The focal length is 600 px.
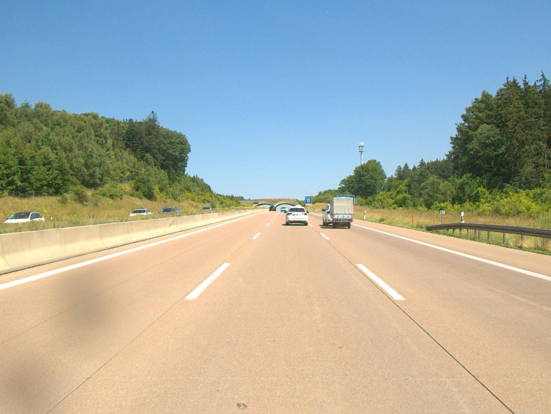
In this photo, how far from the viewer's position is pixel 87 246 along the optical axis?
1889 cm

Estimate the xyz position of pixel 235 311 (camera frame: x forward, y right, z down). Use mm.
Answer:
(8597, -576, 1420)

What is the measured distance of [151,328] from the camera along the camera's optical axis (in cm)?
750

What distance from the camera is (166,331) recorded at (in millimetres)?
7307

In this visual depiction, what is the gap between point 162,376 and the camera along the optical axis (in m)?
5.50

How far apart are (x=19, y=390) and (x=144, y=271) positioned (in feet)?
28.7

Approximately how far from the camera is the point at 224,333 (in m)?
7.15

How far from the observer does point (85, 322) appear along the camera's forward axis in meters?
7.83

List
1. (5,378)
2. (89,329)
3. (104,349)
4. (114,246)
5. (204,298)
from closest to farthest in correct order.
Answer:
(5,378), (104,349), (89,329), (204,298), (114,246)

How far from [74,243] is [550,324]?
1408cm

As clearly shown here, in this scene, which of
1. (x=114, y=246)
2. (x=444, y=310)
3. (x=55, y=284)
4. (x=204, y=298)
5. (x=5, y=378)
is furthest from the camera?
(x=114, y=246)

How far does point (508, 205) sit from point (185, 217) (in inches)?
1376

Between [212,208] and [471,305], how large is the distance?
49.2 metres

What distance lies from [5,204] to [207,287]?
6257 cm

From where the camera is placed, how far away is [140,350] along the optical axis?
6.33 meters

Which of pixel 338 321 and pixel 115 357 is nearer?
pixel 115 357

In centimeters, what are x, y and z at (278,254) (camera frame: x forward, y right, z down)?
(1834, 10, 139)

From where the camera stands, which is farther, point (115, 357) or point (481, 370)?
point (115, 357)

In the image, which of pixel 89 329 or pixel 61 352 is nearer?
pixel 61 352

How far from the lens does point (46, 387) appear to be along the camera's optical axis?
5106 millimetres

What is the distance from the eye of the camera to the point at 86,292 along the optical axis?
10.5 meters

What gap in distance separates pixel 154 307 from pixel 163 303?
16.3 inches

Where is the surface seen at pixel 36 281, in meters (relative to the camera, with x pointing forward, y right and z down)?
(11.86, -4.62, 1.38)
